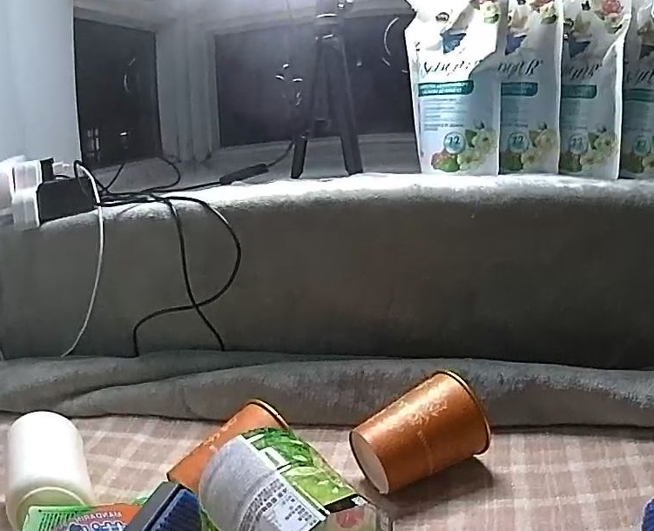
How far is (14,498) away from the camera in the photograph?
0.993ft

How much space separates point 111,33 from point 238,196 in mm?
810

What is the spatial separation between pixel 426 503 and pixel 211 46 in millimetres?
1198

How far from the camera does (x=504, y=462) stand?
37.7 centimetres

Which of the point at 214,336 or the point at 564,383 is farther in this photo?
the point at 214,336

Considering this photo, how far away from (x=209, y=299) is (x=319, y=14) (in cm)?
31.4

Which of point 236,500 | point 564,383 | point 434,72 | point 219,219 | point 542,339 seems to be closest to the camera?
point 236,500

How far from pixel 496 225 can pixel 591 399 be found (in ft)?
0.541

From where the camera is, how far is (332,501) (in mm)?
255

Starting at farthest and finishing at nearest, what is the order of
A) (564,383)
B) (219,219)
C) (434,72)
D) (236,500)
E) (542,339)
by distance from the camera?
(434,72), (219,219), (542,339), (564,383), (236,500)

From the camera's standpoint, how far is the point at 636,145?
19.61 inches

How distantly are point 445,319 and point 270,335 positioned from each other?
0.164 metres

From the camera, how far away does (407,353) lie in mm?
480

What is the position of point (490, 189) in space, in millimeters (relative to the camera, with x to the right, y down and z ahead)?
(135, -66, 433)

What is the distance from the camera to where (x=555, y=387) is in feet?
1.307

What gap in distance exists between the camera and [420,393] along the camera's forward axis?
14.88 inches

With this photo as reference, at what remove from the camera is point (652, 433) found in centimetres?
37.2

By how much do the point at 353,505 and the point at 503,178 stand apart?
31.9 centimetres

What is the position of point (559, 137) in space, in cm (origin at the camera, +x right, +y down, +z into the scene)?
(23.7, -14.0, 51.5)

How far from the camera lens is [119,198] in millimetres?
550

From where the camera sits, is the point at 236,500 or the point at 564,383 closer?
the point at 236,500

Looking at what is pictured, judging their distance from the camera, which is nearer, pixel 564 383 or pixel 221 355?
pixel 564 383

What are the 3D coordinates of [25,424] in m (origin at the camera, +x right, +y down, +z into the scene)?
(-0.248, 0.115, 0.370)
